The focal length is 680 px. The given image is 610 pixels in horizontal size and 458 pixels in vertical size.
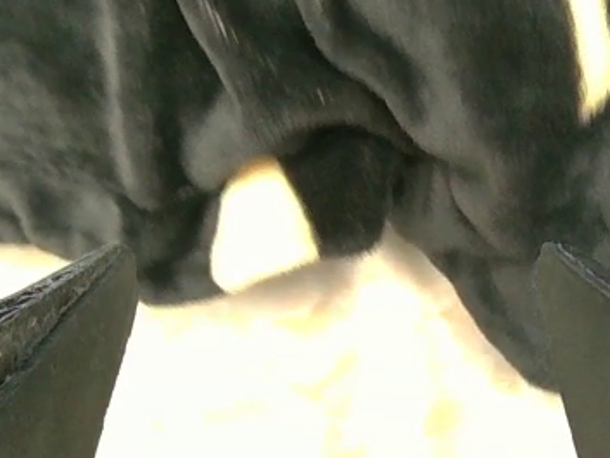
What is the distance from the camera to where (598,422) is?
0.12 m

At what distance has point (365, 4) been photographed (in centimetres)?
17.5

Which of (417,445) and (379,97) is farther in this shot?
(417,445)

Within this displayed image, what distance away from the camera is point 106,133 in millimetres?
216

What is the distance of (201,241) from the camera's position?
0.732 feet

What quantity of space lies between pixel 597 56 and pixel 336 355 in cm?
16.3

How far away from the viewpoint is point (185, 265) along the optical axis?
0.23 metres

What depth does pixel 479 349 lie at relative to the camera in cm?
26.8

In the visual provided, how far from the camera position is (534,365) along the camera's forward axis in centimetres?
21.8

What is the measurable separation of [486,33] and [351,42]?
3.8cm

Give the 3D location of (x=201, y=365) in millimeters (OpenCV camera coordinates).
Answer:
(-42, 55, 286)

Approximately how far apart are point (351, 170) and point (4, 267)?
193 mm

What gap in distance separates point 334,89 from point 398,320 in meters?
0.12

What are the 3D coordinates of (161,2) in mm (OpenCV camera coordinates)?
(-39, -61, 182)

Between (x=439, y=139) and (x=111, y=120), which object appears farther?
(x=111, y=120)

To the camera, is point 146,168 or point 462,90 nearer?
point 462,90

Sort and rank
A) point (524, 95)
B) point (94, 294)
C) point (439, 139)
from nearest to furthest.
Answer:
point (94, 294)
point (524, 95)
point (439, 139)

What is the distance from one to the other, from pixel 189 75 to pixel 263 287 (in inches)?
4.88

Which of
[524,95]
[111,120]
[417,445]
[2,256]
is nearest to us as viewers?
[524,95]

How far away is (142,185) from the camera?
0.699ft

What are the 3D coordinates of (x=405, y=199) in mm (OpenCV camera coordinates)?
(35, -10, 232)

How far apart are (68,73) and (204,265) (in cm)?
7.2

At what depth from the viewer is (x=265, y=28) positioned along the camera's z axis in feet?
0.58
